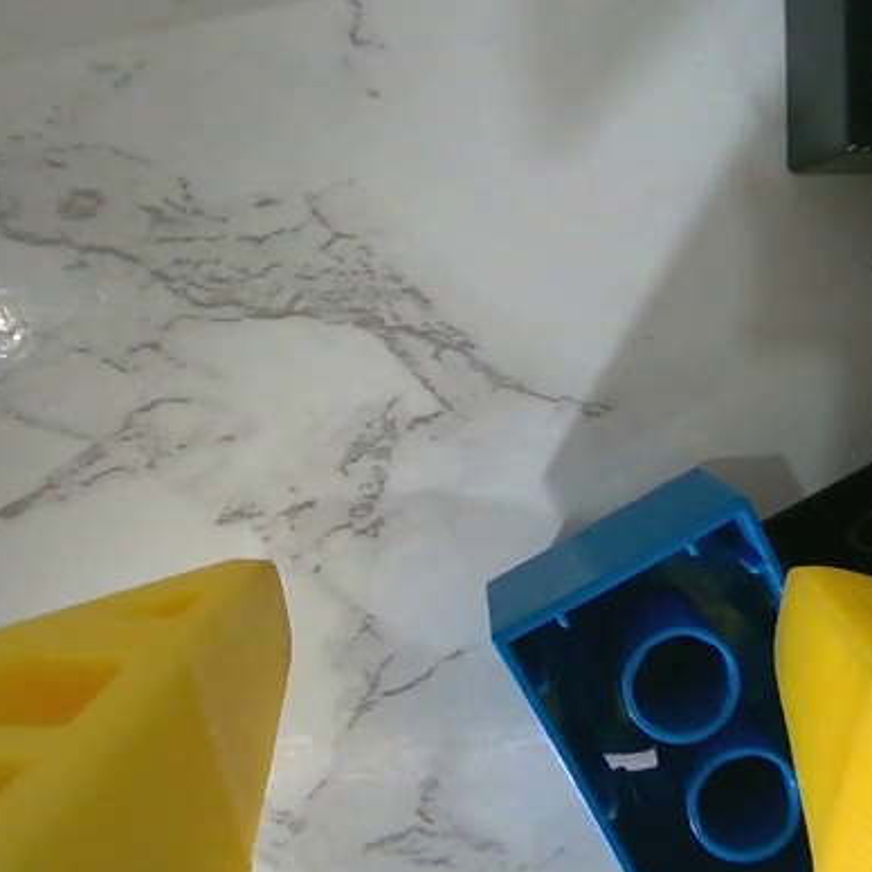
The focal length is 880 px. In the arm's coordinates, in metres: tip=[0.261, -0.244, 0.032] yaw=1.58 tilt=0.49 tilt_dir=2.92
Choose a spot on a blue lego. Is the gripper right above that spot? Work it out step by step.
Blue lego: at (634, 625)
Going straight down, the gripper lands at: (528, 594)
Gap right in the picture ≈ 0.011 m
Gap up in the picture ≈ -0.003 m
Picture right, in the arm's axes = (cos(yaw), sin(yaw)) = (cos(1.58), sin(1.58)) = (-0.009, 1.000)
Picture up, in the arm's axes = (-sin(yaw), cos(yaw)) = (-1.000, -0.009)
Move = gap right · picture right + gap up · picture up = 0.011 · (-0.009, 1.000) + (-0.003) · (-1.000, -0.009) = (0.003, 0.011) m
New position = tip + move = (0.261, -0.244) + (0.003, 0.011) = (0.264, -0.233) m
Distance to move = √(0.003² + 0.011²) = 0.011 m
Lined up (within 0.02 m)? 0.011 < 0.02, so yes
